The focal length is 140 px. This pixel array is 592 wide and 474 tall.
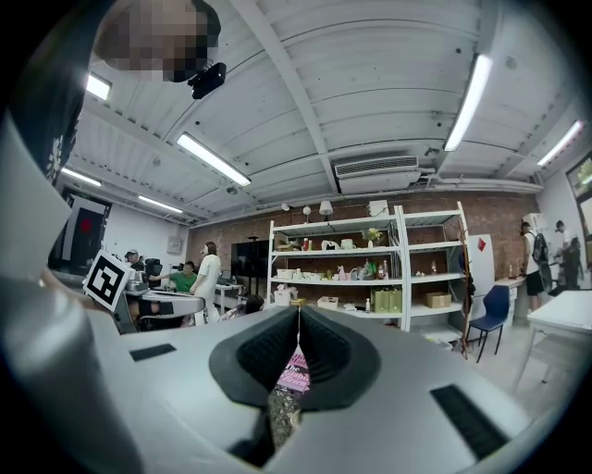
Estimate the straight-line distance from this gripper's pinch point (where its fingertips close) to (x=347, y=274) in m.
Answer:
1.876

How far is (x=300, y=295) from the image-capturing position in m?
2.531

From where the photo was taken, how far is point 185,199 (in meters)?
3.162

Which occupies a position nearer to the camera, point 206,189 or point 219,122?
point 219,122

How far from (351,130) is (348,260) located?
6.525 ft

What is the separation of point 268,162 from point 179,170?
5.866ft

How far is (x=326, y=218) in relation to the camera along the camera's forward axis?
2.110 meters

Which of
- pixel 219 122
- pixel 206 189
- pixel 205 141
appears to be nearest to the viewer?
pixel 219 122

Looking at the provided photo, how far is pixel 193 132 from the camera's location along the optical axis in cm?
136.2

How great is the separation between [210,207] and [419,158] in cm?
516.5

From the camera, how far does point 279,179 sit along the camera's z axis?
8.527ft

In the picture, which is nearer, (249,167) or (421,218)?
(421,218)

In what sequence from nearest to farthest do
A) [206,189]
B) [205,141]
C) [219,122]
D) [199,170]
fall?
[219,122]
[205,141]
[199,170]
[206,189]

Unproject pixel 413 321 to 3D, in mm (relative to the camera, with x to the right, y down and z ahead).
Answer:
(1810, 1335, 1662)

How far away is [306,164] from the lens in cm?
218.1

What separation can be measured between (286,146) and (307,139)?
1.076 feet

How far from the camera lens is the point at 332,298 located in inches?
78.57

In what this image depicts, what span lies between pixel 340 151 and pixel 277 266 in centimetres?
230.1

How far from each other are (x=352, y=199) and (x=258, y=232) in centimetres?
221.9

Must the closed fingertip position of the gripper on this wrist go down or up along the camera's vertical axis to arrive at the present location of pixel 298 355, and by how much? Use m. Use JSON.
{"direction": "down", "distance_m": 0.604}

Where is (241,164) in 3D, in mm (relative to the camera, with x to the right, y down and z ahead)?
(-977, -1253, 2125)

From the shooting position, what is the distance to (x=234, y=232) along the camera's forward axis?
11.841ft

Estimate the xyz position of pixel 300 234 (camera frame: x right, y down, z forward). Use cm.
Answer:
(1.7, -6.3, 270.2)

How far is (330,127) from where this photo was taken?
57.91 inches

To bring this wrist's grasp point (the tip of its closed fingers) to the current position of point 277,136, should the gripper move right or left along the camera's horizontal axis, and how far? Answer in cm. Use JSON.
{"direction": "left", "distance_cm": 29.1}

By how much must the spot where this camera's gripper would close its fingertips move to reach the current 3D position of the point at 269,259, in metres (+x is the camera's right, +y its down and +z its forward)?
(-0.475, 0.300, 2.122)
